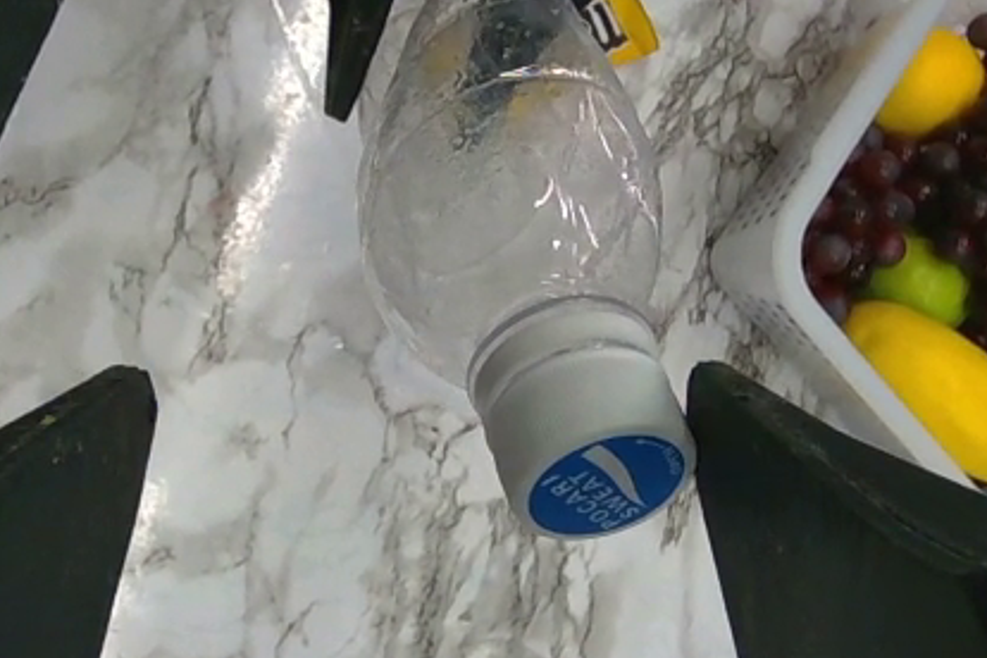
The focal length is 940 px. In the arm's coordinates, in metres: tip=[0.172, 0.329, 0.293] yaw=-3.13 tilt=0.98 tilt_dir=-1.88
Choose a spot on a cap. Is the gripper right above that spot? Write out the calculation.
Cap: at (585, 432)
Where the gripper would land: (165, 339)
Error right in the image: about 0.018 m
Error up in the image: about -0.005 m
Image right, in the arm's axes = (cos(yaw), sin(yaw)) = (cos(-3.13), sin(-3.13)) = (-1.000, -0.012)
Image up, in the arm's axes = (-sin(yaw), cos(yaw)) = (0.012, -1.000)
Move = error right * image right + error up * image up = 0.018 * (-1.000, -0.012) + (-0.005) * (0.012, -1.000) = (-0.018, 0.005) m
New position = tip + move = (0.172, 0.329) + (-0.018, 0.005) = (0.154, 0.334) m
Length of the move = sqrt((-0.018)^2 + 0.005^2) = 0.019 m
Lined up (within 0.02 m)? 0.019 < 0.02, so yes
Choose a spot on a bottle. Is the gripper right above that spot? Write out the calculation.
Bottle: at (511, 206)
Where the gripper would land: (165, 339)
Error right in the image: about 0.021 m
Error up in the image: about 0.030 m
Image right, in the arm's axes = (cos(yaw), sin(yaw)) = (cos(-3.13), sin(-3.13)) = (-1.000, -0.012)
Image up, in the arm's axes = (-sin(yaw), cos(yaw)) = (0.012, -1.000)
Move = error right * image right + error up * image up = 0.021 * (-1.000, -0.012) + 0.030 * (0.012, -1.000) = (-0.021, -0.030) m
New position = tip + move = (0.172, 0.329) + (-0.021, -0.030) = (0.151, 0.299) m
Length of the move = sqrt((-0.021)^2 + (-0.030)^2) = 0.037 m
Lined up (within 0.02 m)? 0.037 >= 0.02, so no
